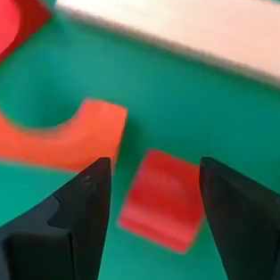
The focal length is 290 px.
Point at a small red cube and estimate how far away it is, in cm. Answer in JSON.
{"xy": [159, 197], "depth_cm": 11.6}
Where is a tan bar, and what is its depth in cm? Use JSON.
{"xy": [200, 24], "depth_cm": 12.2}
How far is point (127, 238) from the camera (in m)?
0.132
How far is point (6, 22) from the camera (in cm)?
14.0
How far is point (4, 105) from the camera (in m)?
0.146
